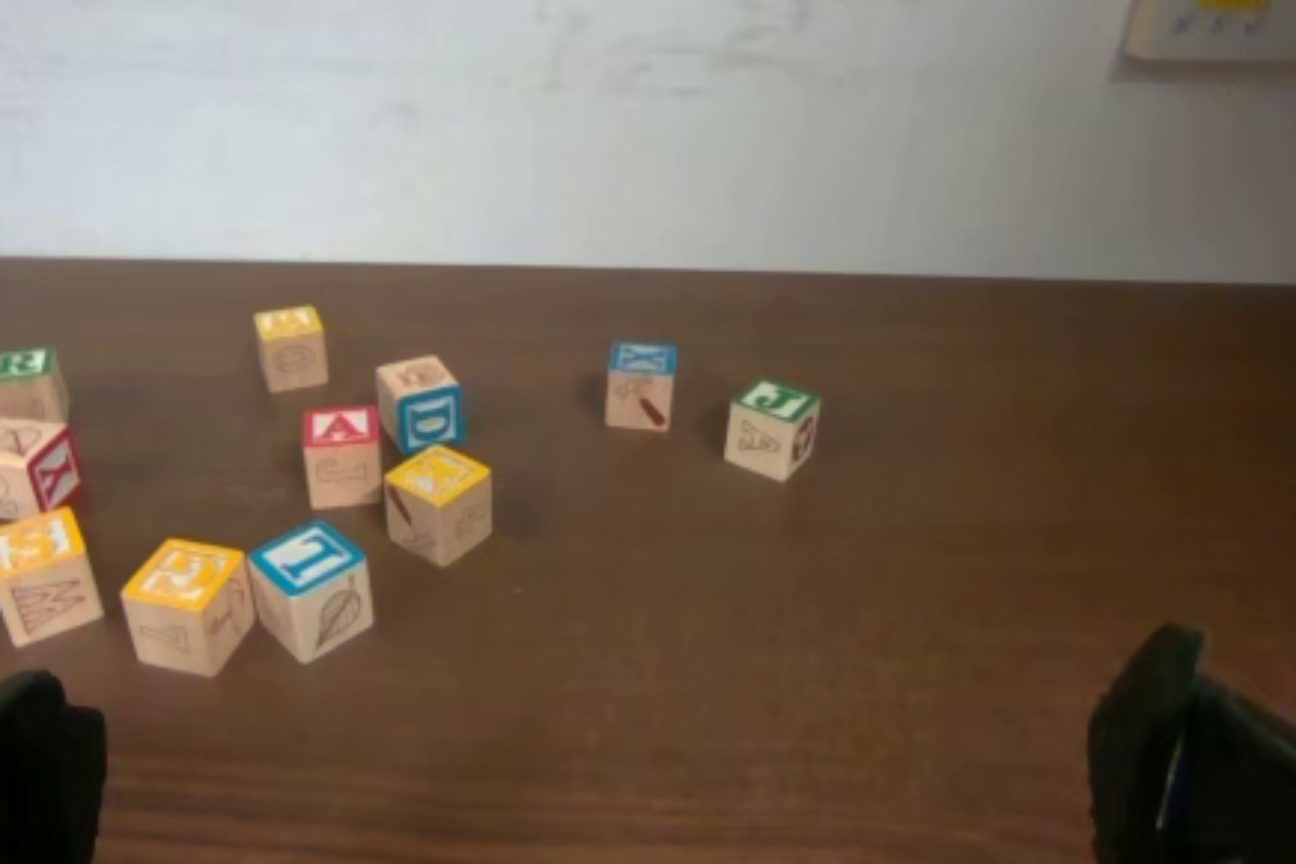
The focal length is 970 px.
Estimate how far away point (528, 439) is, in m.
0.456
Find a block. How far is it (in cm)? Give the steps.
Position in the image: (189, 588)
Endpoints: (122, 593), (251, 619)
Apparent size = √((251 − 122)² + (619 − 593)²) = 132 px
True size ≈ 4.2 cm
Depth = focal length × true size ÷ apparent size = 970 × 4.2 ÷ 132 = 30.9 cm
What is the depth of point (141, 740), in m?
0.301
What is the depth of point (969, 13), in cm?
56.1
